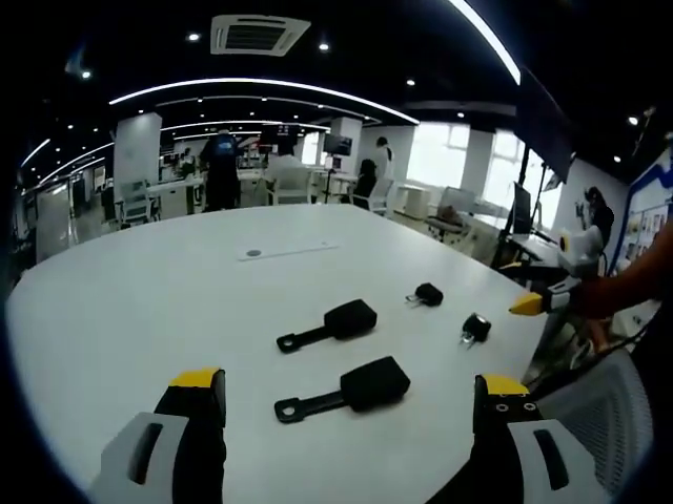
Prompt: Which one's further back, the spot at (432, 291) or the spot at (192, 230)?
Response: The spot at (192, 230).

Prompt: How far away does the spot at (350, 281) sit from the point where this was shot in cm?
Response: About 47.8 centimeters.

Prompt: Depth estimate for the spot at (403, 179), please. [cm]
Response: About 540.0 centimeters.

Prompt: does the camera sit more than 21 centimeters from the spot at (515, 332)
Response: Yes.

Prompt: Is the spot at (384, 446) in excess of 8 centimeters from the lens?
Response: Yes.

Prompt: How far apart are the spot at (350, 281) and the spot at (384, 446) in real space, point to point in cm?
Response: About 34.2 centimeters.

